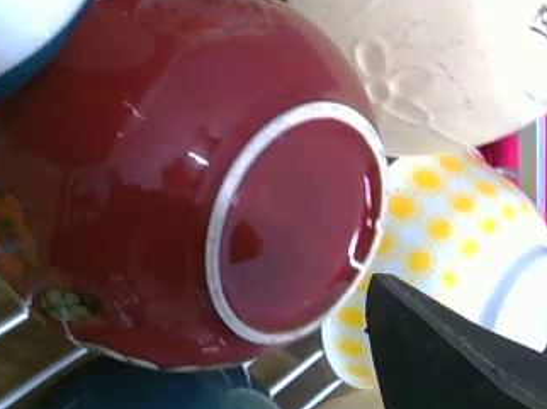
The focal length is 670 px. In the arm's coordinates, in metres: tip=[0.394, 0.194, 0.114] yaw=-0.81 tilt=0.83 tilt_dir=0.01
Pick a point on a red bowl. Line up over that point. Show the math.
Red bowl: at (145, 182)
Going straight down, the gripper lands at: (172, 290)
Offset right in the picture ≈ -0.006 m
Offset up in the picture ≈ 0.026 m
Picture right, in the arm's axes = (cos(yaw), sin(yaw)) = (cos(-0.81), sin(-0.81)) = (0.689, -0.724)
Picture up, in the arm's axes = (-sin(yaw), cos(yaw)) = (0.724, 0.689)
Move = offset right · picture right + offset up · picture up = -0.006 · (0.689, -0.724) + 0.026 · (0.724, 0.689) = (0.015, 0.022) m
Goal = tip + move = (0.394, 0.194) + (0.015, 0.022) = (0.409, 0.216) m
Length of the move = √(0.015² + 0.022²) = 0.027 m
Already lined up (within 0.02 m)? 0.027 ≥ 0.02, so no
